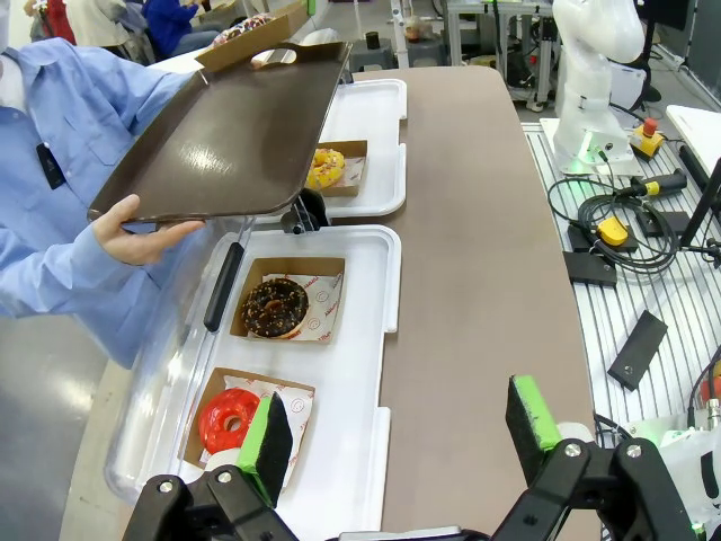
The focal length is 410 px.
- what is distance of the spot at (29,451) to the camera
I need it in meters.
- Roughly 1.371 meters.
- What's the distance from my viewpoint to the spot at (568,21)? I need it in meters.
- Roughly 0.677 meters.
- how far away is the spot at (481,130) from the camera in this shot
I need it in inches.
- Roughly 30.0 inches.
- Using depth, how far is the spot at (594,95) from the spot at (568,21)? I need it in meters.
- Roughly 0.173 meters.
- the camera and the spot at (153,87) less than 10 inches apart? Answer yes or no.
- No.
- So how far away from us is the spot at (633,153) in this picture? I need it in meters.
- Roughly 0.868 meters.
